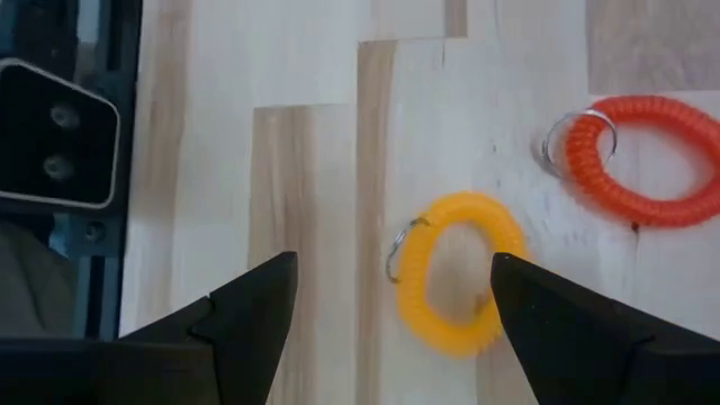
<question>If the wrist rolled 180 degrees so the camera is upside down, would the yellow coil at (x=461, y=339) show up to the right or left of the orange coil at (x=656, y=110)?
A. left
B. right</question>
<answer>B. right</answer>
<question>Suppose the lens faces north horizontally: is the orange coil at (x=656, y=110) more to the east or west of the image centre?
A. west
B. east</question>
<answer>B. east</answer>
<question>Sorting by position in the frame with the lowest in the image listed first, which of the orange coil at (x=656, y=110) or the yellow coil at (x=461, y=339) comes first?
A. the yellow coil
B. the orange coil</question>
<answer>A. the yellow coil</answer>
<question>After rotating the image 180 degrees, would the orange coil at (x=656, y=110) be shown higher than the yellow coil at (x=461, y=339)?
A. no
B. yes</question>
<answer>A. no</answer>
